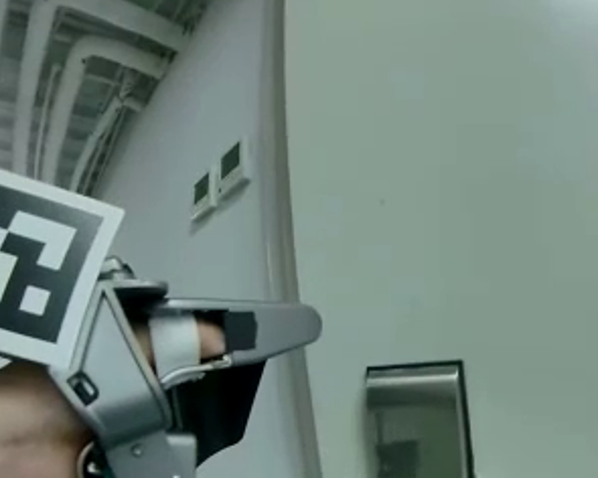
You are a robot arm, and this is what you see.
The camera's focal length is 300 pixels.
1. Estimate how far from the lens the lock plate seen at [418, 424] is. [inches] Number only.
6
2. What depth would a depth sensor at the camera report for the spot at [396, 266], in inches? Number only.
8
3. What's nearer the camera in this picture, the spot at [544, 205] or the spot at [374, 349]?
spot at [544, 205]
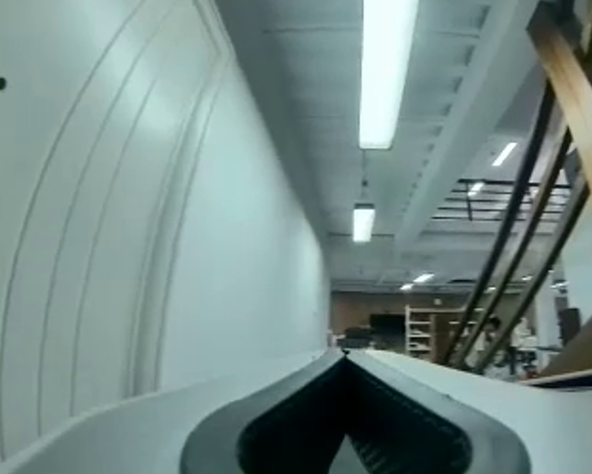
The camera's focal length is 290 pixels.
4. Estimate how far from the lens the spot at [265, 332] is. [inches] Number only.
61
5. What depth would a depth sensor at the camera report for the ceiling light seen at [393, 18], in inches? Number only.
31
6. What's nearer the camera in this picture, the spot at [202, 275] or the spot at [103, 364]?
spot at [103, 364]
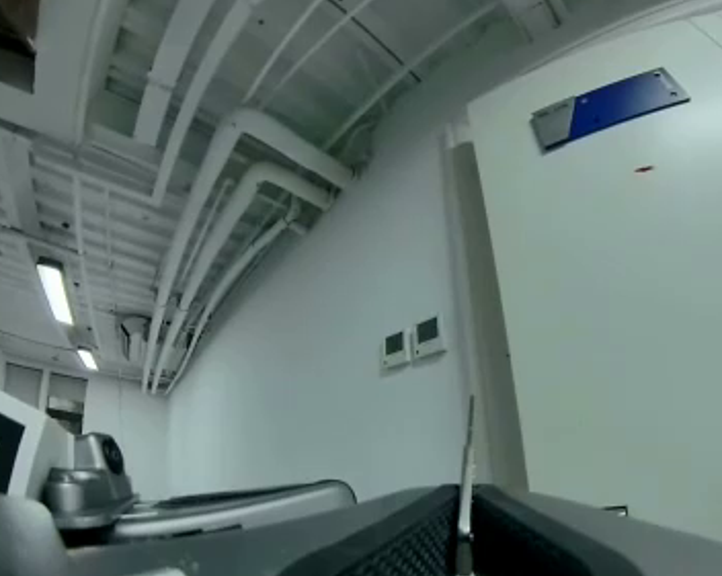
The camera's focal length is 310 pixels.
7. Estimate how far from the lens the spot at [228, 203] is. [inches] Number only.
54
8. What depth would a depth sensor at the camera report for the spot at [396, 298], in inches? Number only.
31
9. What's nearer the camera in this picture, the spot at [325, 132] or the spot at [671, 402]?
spot at [671, 402]
